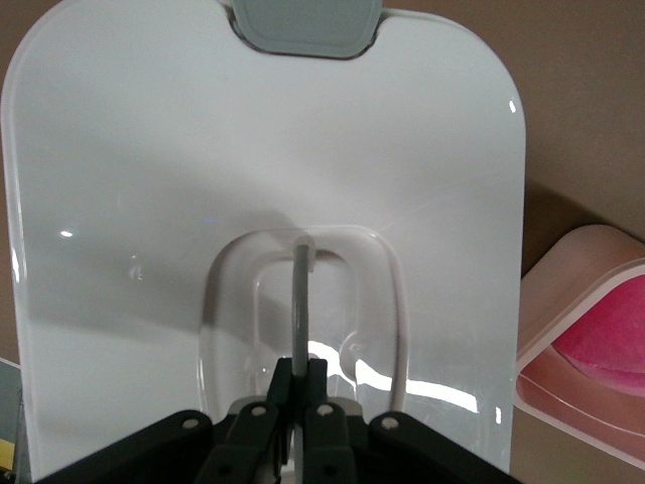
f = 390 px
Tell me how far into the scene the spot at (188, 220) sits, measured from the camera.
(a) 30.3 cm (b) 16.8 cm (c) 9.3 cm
b
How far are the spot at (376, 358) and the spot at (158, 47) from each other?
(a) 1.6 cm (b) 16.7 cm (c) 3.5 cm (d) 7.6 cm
b
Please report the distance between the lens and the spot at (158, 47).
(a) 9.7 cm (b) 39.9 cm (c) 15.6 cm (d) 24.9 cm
c
